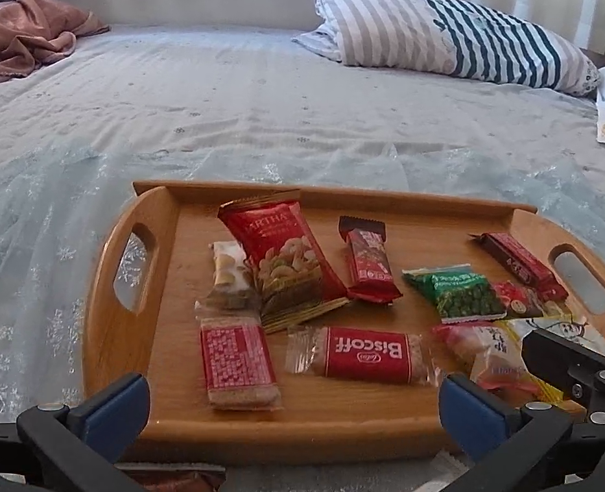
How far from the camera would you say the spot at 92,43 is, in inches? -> It's 45.6 in away.
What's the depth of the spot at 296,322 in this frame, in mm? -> Maybe 283 mm.
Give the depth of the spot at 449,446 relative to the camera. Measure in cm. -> Looks like 21.0 cm.
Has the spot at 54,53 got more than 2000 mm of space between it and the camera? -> No
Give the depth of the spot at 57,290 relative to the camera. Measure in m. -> It's roughly 0.290 m from the lens.
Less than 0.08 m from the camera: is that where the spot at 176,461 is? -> No
